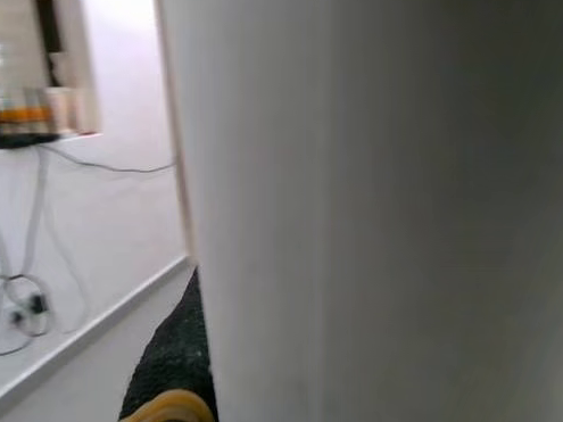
How far apart, point to point, are the leg at column 408, row 203 and the spot at pixel column 473, row 242? Tell me briefly.
0.7 centimeters
Need depth of the spot at pixel column 527, row 296 from the camera. Tell me briefly.
Close to 4.5 centimeters.
How far away from the viewer does the leg at column 408, row 203 sit? Tell me briefly.
4.3 centimeters or so.
Find the distance between the spot at pixel column 473, row 242 and the camera. Tell me briefly.
Estimated at 4.3 centimeters.
Tell me the distance between the camera and the spot at pixel column 338, row 406. Tell me briefly.
Approximately 5.3 centimeters.
Distance of the spot at pixel column 477, row 150 relative to the spot at pixel column 325, row 133? Answer in a sentence.
I get 1.4 centimeters.
For the log: distance between the spot at pixel column 338, row 406 and the spot at pixel column 555, row 287? Tell me briefly.
About 2.7 centimeters.
